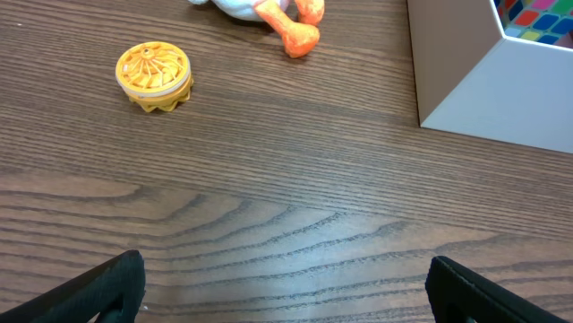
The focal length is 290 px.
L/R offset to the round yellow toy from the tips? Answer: left 9 cm
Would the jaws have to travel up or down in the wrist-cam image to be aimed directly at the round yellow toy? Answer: up
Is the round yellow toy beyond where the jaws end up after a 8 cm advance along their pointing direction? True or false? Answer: true
